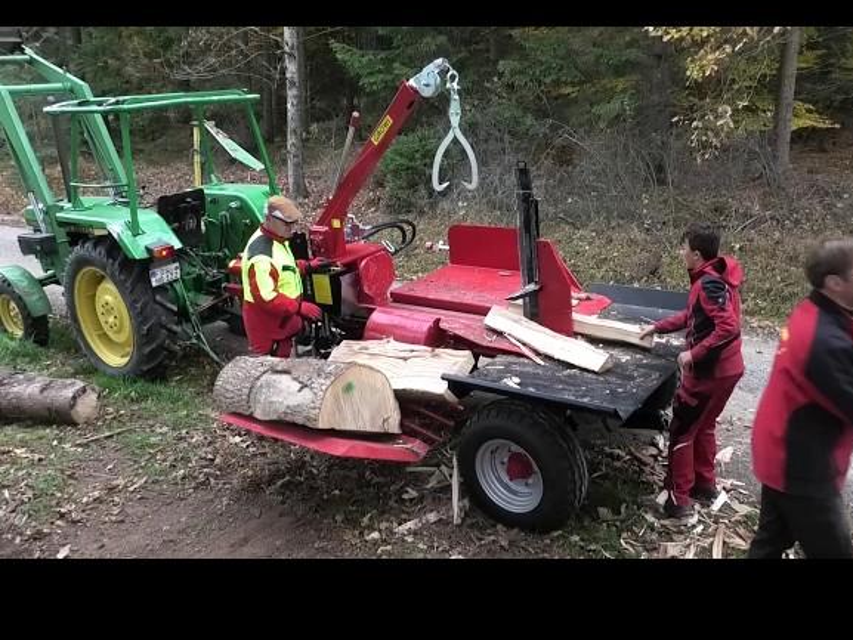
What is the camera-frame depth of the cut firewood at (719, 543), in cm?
392.2
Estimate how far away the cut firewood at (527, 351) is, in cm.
433.8
